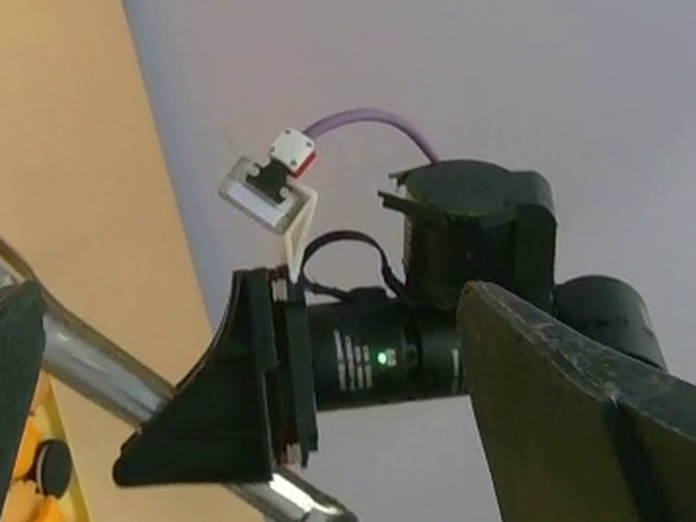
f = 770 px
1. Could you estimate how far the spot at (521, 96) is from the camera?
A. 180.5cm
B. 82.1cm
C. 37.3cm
B
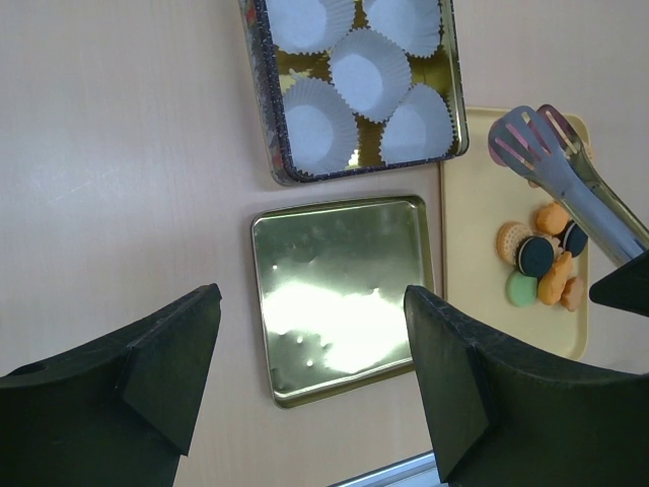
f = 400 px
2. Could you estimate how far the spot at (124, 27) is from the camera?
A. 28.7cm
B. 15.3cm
A
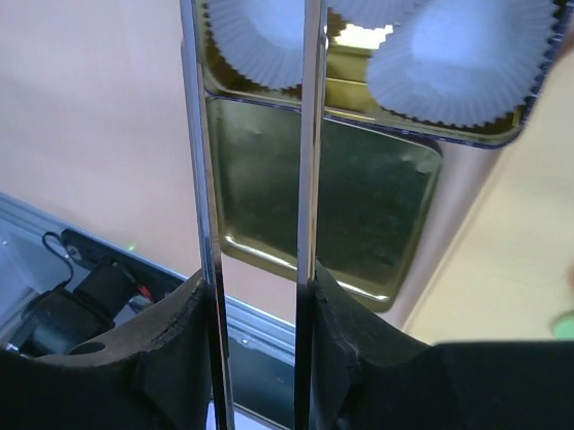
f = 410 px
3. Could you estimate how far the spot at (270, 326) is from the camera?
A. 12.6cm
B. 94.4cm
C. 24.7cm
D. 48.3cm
D
